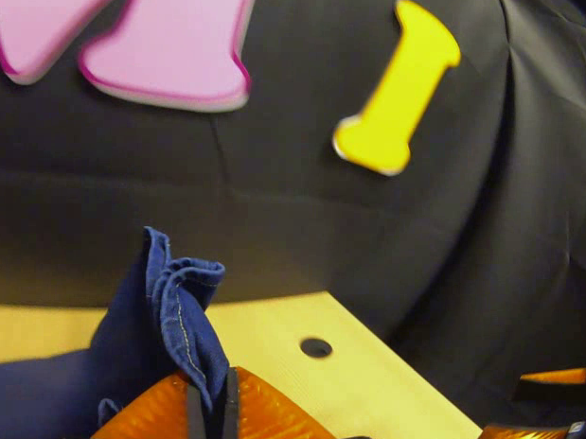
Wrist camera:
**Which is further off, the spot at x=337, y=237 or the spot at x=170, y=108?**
spot at x=337, y=237

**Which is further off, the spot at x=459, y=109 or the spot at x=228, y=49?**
spot at x=459, y=109

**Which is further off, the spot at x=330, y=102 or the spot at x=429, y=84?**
spot at x=429, y=84

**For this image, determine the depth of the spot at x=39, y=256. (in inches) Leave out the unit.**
9.1

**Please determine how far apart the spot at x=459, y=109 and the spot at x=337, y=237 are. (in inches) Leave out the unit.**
14.3

